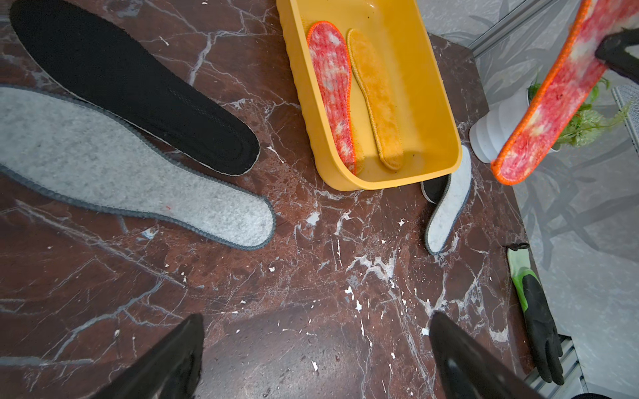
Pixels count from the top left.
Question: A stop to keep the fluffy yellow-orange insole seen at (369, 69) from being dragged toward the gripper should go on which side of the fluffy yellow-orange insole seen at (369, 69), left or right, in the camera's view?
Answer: left

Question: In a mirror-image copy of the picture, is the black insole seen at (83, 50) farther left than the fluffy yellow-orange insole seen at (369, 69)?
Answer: no

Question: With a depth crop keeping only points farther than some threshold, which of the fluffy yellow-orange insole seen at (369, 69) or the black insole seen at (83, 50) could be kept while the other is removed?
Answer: the fluffy yellow-orange insole

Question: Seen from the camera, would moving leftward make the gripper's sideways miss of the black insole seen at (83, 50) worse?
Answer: no

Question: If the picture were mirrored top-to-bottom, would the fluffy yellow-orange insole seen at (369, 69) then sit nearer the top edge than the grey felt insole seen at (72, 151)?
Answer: no

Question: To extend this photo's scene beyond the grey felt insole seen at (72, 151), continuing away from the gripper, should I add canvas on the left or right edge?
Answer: left

